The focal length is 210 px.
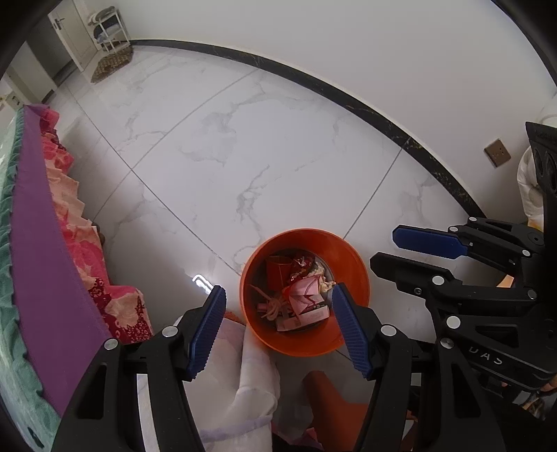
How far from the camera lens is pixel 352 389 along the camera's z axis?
0.535m

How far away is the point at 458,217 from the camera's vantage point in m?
0.668

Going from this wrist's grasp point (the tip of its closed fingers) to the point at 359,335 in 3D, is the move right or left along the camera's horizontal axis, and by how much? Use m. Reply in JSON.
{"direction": "right", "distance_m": 0.034}

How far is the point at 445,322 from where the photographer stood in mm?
67

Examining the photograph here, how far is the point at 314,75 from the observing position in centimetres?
71.7

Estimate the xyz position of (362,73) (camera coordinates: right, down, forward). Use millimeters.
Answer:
(318, -620, 579)

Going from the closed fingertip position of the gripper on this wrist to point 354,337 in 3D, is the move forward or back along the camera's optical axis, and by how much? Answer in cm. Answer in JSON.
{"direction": "back", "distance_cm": 4.8}

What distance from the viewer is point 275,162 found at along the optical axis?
27.07 inches

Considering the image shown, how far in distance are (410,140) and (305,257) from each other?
2.131 feet

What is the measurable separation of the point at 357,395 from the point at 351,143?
893 millimetres

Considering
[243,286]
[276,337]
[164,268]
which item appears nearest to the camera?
[243,286]

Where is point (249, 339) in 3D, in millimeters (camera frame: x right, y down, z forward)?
(-49, 172, 338)

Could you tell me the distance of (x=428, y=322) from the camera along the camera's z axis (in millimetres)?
579

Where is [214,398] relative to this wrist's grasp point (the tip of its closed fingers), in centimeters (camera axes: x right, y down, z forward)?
(-6.4, 12.6, 3.5)

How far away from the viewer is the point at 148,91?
2.624 ft

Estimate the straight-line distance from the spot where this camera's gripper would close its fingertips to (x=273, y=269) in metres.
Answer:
0.433

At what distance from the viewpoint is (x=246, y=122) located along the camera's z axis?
0.729 meters

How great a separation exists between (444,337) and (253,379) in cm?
20.9

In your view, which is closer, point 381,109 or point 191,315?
point 191,315

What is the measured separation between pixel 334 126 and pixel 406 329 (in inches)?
31.03

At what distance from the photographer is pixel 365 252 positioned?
24.64 inches

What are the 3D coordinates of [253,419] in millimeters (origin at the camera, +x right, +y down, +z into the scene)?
(-23, 164, 143)

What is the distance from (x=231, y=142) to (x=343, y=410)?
86.5 cm

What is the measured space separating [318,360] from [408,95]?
0.946 metres

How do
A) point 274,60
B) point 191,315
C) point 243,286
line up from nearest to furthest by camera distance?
point 191,315 < point 243,286 < point 274,60

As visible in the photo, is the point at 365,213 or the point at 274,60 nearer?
the point at 365,213
